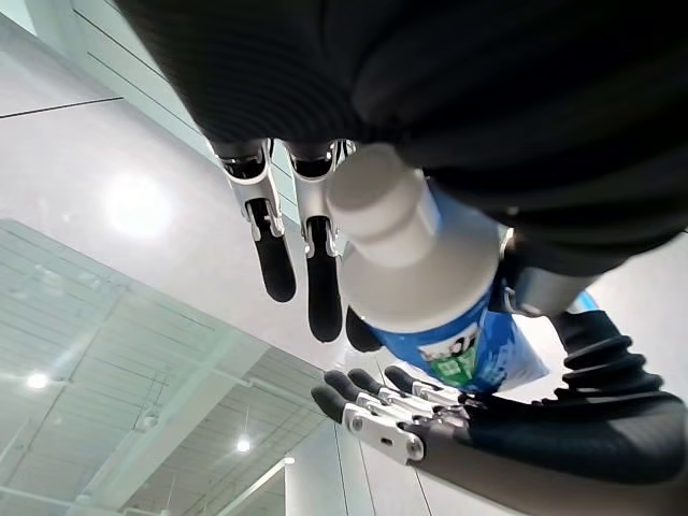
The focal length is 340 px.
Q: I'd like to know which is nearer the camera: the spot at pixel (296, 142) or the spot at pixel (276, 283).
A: spot at pixel (296, 142)
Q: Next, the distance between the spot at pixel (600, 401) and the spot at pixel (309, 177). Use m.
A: 0.153
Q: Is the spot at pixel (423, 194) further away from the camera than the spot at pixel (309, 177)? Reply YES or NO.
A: NO.
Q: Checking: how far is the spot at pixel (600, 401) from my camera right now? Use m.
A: 0.145
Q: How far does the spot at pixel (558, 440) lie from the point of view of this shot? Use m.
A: 0.141
